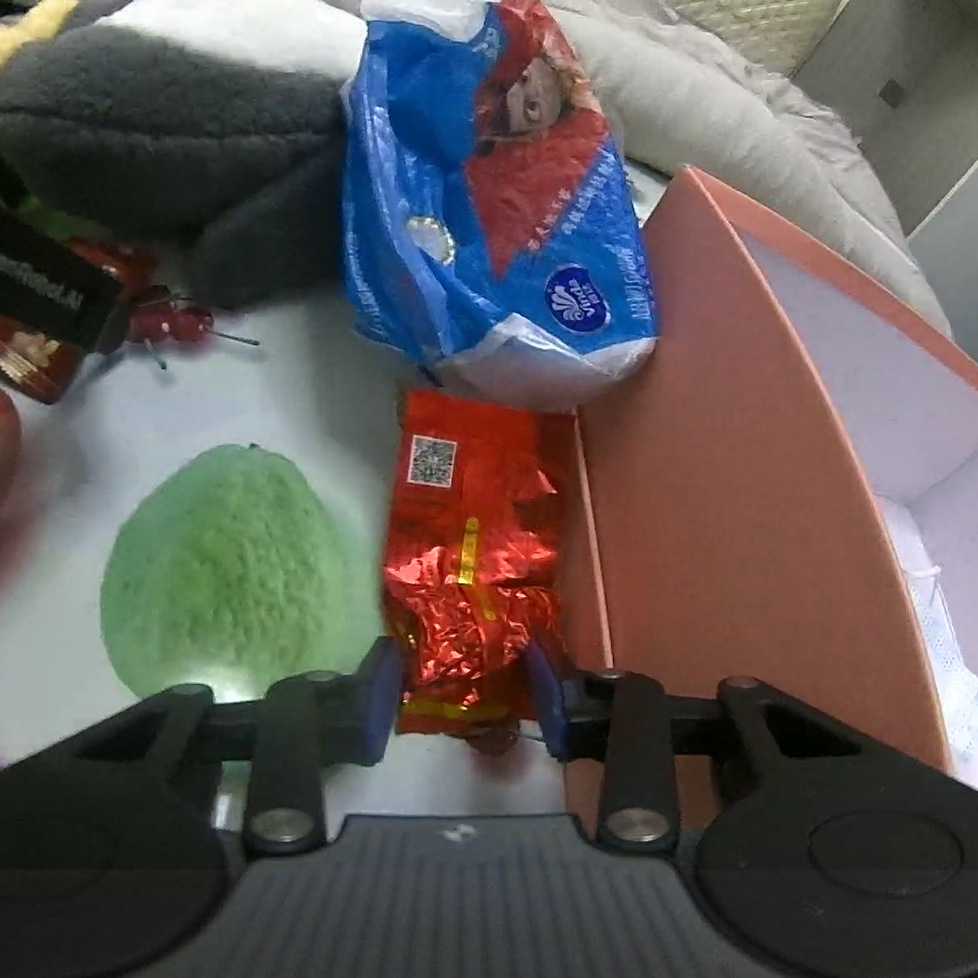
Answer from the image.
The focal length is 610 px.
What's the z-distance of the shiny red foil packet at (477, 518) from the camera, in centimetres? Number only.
18.6
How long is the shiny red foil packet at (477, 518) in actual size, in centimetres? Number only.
10.1
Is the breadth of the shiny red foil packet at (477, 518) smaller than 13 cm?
Yes
